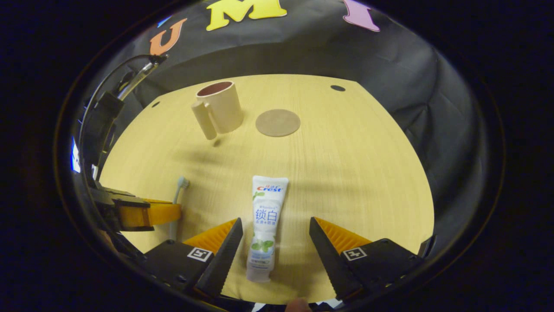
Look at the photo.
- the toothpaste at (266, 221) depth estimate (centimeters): 14
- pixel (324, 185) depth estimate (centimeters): 19
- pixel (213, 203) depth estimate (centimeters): 18
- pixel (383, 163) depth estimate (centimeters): 21
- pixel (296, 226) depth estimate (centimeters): 16
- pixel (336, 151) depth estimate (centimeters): 23
